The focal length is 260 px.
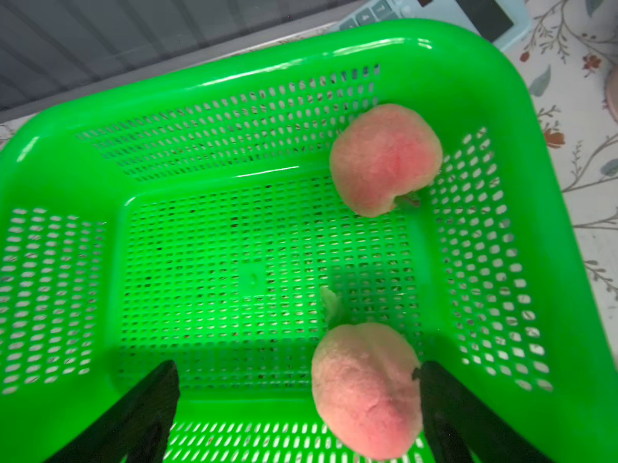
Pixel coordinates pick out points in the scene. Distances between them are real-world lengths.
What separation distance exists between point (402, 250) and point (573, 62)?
217 millimetres

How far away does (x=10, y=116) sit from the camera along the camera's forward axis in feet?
1.145

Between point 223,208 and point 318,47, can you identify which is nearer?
point 318,47

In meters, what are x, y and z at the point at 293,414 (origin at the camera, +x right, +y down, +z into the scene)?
(-0.012, 0.130, 0.199)

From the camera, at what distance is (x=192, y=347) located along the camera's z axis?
0.759ft

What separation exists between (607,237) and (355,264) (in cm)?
18.7

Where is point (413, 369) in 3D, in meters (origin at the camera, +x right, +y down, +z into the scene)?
(0.057, 0.071, 0.145)

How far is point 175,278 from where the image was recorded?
0.815 ft

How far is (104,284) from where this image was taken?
253 mm

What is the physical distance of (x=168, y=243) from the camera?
0.257 m

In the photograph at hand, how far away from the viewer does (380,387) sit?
0.138 m

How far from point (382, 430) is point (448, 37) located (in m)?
0.204

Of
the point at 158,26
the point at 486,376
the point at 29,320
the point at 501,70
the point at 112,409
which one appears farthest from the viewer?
the point at 158,26

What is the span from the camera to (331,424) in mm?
147

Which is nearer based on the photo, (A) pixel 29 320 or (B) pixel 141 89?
(B) pixel 141 89

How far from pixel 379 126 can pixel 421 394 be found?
0.136 metres

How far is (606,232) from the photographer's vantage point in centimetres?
20.1
